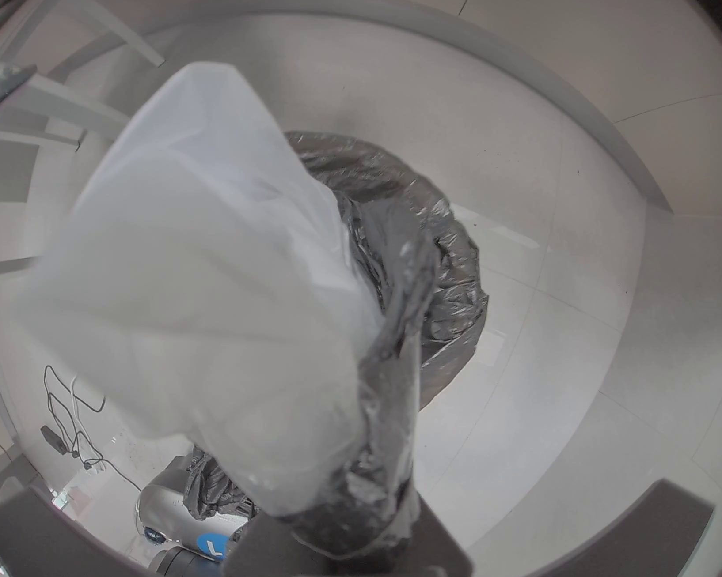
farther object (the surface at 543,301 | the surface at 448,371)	The surface at 543,301
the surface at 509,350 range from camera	0.432 meters
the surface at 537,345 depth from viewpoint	0.437 meters
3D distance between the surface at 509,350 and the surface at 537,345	0.082 meters
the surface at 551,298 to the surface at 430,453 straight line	0.451 meters
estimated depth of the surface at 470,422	0.454 meters
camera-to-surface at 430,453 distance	0.461 meters
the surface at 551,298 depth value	0.423 meters
